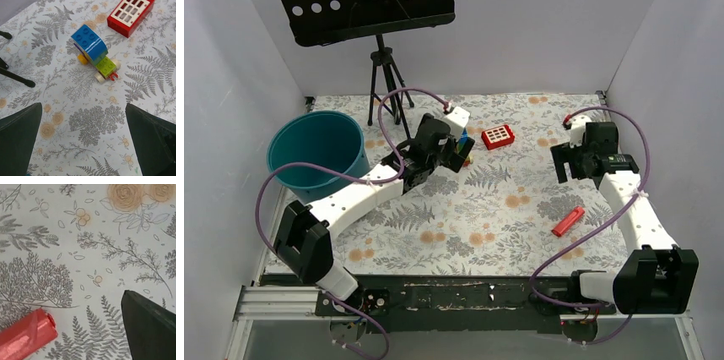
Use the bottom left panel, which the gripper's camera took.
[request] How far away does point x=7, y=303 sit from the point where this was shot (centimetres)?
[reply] Somewhere near 28.8 centimetres.
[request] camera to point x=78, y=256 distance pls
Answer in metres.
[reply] It's 0.303 metres away.
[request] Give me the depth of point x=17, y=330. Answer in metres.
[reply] 0.280 metres.
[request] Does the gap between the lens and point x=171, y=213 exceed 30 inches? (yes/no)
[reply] No
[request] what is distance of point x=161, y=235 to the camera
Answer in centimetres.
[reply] 33.0 centimetres, roughly.
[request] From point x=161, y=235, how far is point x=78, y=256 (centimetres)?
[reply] Close to 9.5 centimetres.
